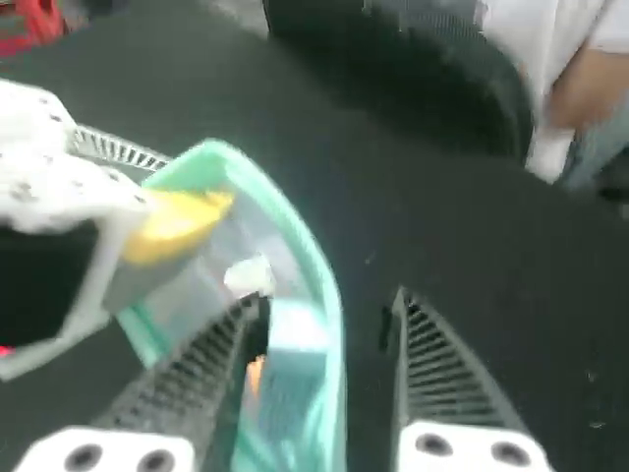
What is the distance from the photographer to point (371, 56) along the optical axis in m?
0.47

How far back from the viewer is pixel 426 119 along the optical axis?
46.6 centimetres

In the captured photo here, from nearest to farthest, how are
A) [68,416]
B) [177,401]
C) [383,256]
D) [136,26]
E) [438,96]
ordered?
1. [177,401]
2. [68,416]
3. [383,256]
4. [438,96]
5. [136,26]

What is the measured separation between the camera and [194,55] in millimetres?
518

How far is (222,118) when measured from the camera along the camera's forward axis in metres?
0.46

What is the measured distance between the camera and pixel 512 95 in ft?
1.40

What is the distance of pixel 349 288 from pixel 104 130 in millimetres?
290

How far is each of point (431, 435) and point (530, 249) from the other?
1.120ft

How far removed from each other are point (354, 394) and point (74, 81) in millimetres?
435

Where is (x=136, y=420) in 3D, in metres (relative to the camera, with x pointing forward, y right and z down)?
(0.082, -0.031, 0.035)

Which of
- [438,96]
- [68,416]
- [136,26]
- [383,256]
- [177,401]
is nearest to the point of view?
[177,401]

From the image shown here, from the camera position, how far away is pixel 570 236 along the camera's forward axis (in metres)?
0.38

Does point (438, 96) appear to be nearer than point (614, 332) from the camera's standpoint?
No

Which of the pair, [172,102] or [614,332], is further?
[172,102]

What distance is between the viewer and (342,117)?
0.47 meters

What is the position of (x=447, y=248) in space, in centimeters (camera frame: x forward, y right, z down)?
(37.4, 11.6, 1.6)

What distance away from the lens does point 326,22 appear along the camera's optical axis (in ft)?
1.56

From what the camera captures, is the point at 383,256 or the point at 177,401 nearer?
the point at 177,401

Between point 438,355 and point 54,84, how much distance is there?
52.1 cm

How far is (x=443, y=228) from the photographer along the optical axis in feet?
1.26

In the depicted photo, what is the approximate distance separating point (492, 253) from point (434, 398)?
313 mm

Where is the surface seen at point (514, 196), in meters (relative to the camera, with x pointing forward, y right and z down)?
(0.408, 0.187, -0.030)

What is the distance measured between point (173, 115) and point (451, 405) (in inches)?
17.11
